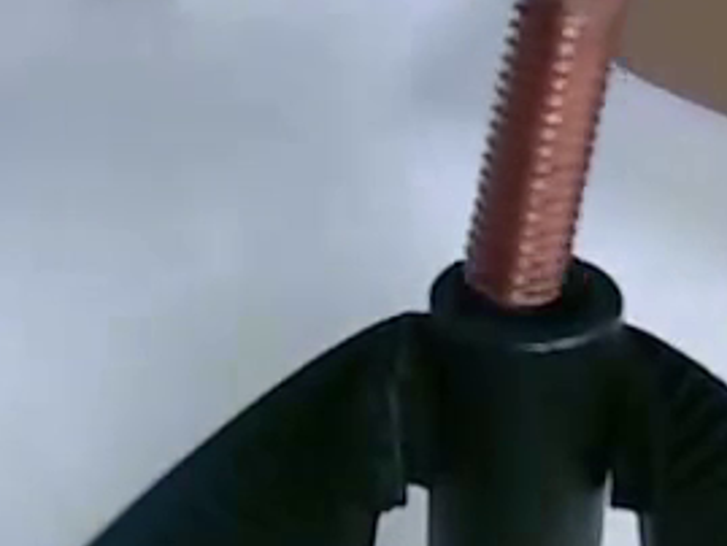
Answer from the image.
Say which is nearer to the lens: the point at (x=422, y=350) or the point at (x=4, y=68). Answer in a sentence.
The point at (x=422, y=350) sits closer.
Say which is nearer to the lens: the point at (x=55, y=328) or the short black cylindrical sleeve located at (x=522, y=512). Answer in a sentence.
The short black cylindrical sleeve located at (x=522, y=512) sits closer.
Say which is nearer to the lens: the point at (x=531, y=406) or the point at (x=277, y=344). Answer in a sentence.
The point at (x=531, y=406) sits closer.
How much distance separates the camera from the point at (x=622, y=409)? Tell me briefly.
Depth: 128 mm.
